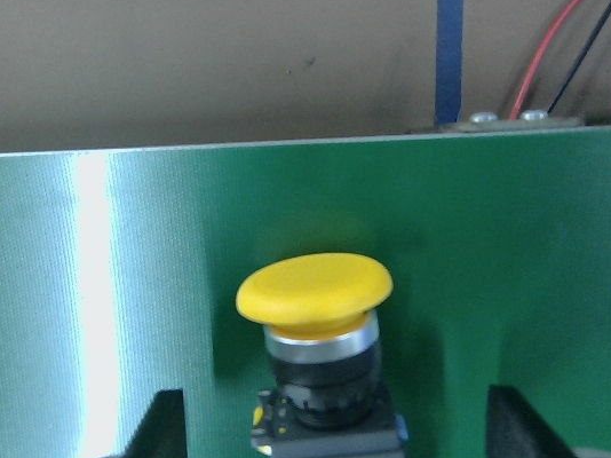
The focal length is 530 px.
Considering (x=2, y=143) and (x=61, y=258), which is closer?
(x=61, y=258)

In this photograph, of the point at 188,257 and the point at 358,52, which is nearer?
the point at 188,257

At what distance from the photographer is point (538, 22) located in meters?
0.211

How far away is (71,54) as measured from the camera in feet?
0.714

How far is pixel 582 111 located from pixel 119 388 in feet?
0.661

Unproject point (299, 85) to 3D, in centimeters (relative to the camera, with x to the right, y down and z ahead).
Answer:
(-0.3, -5.9, 21.7)

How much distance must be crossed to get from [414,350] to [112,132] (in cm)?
15.1

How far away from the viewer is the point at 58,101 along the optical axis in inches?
8.70

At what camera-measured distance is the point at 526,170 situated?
0.149 meters

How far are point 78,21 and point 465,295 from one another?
185mm

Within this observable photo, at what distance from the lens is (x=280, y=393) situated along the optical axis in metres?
0.151

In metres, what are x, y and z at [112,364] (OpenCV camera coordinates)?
(-0.059, 0.041, 0.163)

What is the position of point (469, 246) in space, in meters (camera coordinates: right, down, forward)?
(0.047, 0.005, 0.153)

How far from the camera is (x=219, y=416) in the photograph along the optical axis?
0.539 ft

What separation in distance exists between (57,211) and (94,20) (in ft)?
0.334

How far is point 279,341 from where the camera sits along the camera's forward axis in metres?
0.139

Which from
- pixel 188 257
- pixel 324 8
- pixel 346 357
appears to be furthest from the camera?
pixel 324 8

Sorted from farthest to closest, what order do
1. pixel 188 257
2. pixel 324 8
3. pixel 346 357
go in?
pixel 324 8
pixel 188 257
pixel 346 357

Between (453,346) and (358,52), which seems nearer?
(453,346)

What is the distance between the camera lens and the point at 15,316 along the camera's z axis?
162 millimetres

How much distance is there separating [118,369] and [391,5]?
168 millimetres

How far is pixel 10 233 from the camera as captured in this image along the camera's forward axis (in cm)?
15.7

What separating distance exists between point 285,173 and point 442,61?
0.334ft
